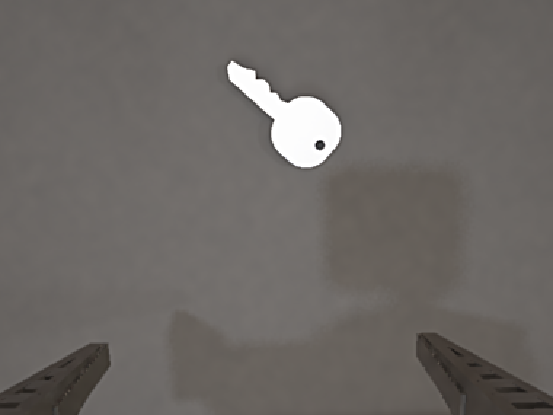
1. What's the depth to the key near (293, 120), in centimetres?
13.4 cm.
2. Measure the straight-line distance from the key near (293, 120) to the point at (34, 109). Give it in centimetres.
8.8 cm.
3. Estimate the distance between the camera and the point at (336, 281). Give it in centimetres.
14.8 cm.
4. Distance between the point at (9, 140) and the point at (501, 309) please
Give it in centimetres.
18.8 cm.
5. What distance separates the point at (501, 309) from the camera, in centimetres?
15.0 cm.
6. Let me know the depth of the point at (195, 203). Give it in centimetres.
14.2 cm.
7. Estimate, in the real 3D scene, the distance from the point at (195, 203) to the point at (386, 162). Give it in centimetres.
6.9 cm.
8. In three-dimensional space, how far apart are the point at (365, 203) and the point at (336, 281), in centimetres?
3.1 cm.
